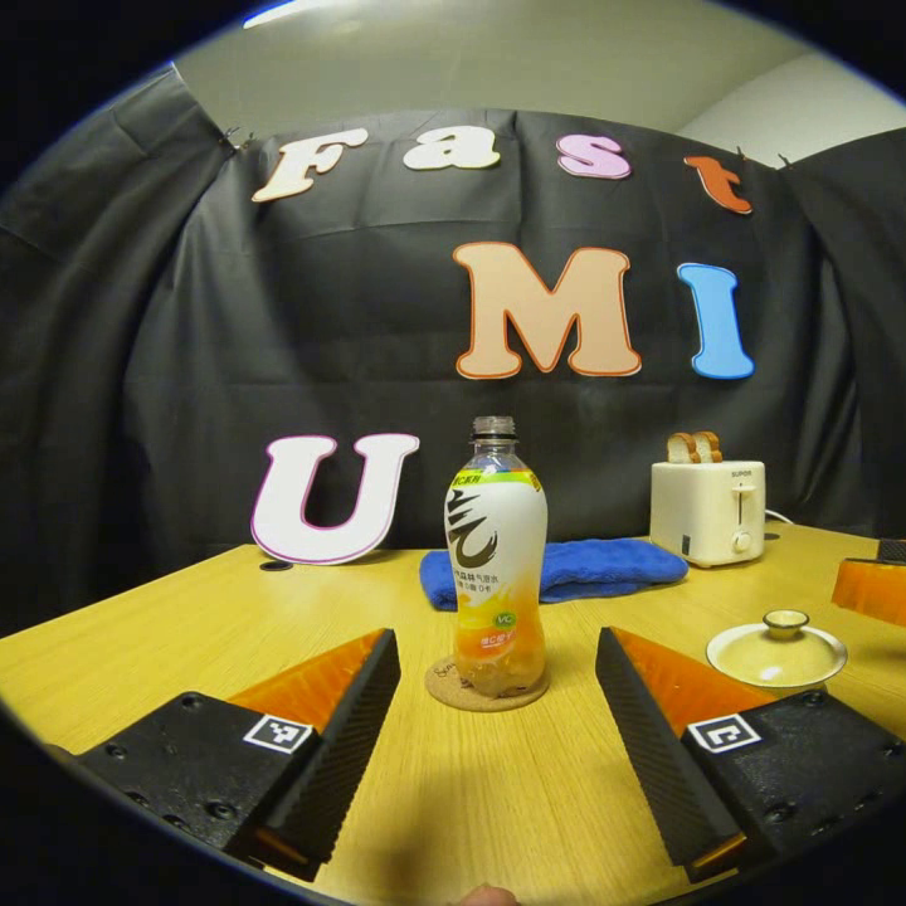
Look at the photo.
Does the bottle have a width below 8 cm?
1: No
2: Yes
2
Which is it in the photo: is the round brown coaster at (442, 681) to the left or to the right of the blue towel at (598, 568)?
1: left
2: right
1
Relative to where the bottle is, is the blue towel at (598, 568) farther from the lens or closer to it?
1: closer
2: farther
2
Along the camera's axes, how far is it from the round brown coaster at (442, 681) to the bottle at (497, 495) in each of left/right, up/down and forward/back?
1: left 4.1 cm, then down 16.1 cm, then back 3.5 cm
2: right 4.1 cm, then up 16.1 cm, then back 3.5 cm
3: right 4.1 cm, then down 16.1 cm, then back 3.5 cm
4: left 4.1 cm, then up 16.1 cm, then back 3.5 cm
2
